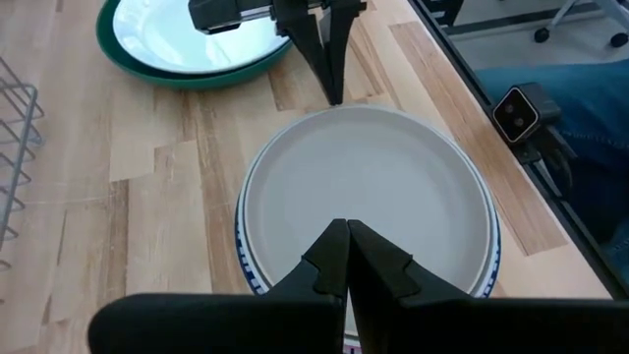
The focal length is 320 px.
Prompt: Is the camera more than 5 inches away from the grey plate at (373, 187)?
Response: Yes

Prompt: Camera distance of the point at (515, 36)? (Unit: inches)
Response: 70.7

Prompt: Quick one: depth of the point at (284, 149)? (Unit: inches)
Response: 11.0

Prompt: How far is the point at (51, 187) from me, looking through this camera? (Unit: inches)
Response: 12.1

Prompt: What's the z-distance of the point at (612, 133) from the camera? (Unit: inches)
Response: 19.0

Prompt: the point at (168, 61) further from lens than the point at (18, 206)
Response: Yes

